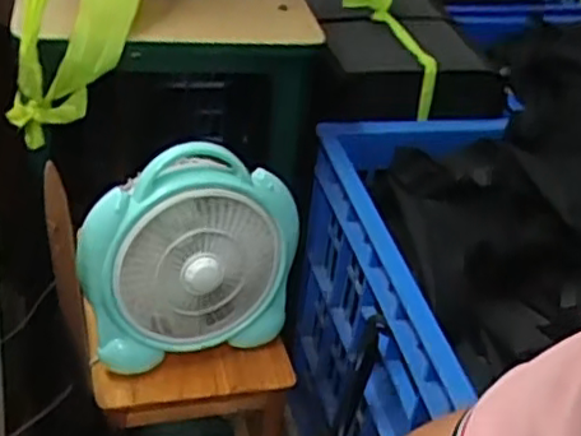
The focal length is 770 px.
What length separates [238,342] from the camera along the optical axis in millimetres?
889

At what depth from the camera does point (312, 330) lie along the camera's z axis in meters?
1.12

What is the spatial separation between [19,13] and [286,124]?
0.35 metres

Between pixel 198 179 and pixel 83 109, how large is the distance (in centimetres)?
15.2

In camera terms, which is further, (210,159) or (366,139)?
(366,139)

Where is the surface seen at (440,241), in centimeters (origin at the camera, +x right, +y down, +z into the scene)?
(17.2, 2.7, 89.5)

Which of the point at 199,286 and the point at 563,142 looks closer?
the point at 199,286

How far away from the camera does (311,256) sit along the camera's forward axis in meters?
1.09

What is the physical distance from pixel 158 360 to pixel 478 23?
98.1cm

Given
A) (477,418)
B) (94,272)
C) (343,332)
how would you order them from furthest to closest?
(343,332) > (94,272) > (477,418)

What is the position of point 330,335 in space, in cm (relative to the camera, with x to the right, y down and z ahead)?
(5.3, 15.7, 103.3)

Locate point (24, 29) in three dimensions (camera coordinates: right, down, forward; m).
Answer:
(-0.265, -0.188, 0.765)

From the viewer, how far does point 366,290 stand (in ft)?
2.89

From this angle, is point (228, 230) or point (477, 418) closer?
point (477, 418)

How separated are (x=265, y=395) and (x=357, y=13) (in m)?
0.59

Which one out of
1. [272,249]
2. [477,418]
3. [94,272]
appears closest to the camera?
[477,418]

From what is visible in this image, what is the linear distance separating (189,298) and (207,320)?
7.1 centimetres

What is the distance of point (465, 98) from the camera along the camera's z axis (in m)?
1.18

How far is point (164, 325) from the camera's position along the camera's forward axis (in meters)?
0.88

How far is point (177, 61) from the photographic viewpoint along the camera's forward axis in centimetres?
82.6

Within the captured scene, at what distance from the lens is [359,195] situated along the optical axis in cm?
91.9

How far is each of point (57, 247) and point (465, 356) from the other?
427mm

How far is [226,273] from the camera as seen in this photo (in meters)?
0.81
